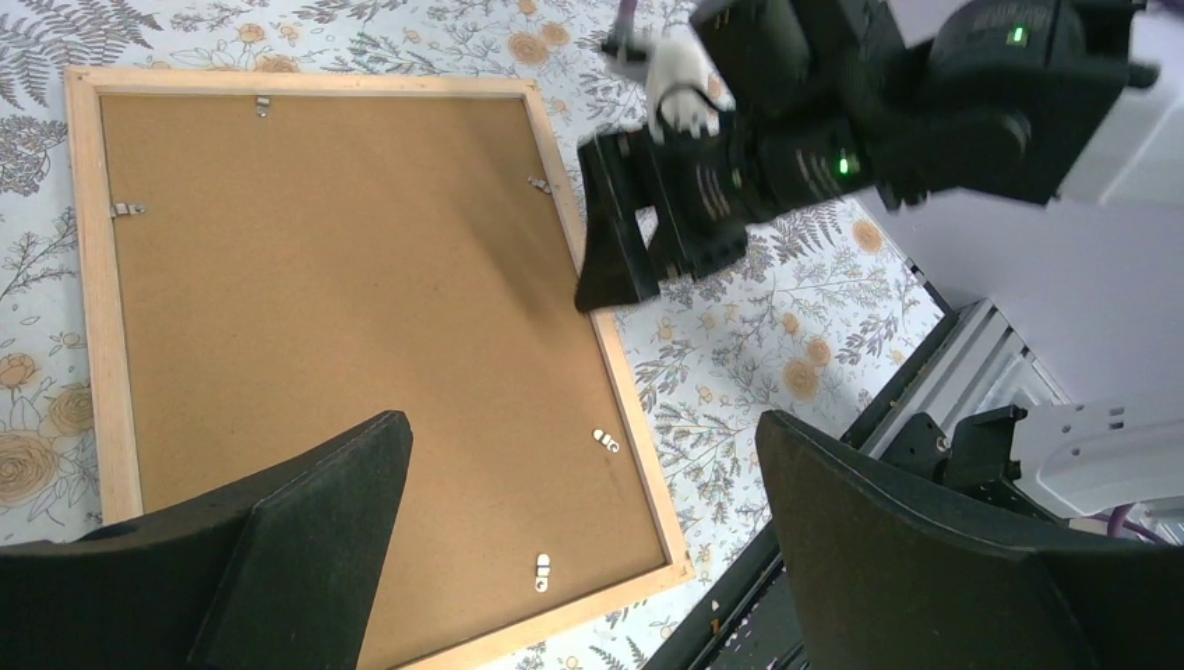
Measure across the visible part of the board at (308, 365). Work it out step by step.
Actual size: about 34.5 cm
Edges: (92, 384), (619, 338)
Size in pixels = sqrt((619 - 92)^2 + (384 - 338)^2) = 529 px
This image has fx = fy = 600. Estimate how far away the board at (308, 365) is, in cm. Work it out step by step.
Distance = focal length * actual size / size in pixels = 600 * 34.5 / 529 = 39.1 cm
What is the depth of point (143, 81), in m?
0.421
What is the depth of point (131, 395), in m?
0.355
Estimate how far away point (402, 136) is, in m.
0.483
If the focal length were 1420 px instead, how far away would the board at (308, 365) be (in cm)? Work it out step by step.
Distance = focal length * actual size / size in pixels = 1420 * 34.5 / 529 = 92.6 cm
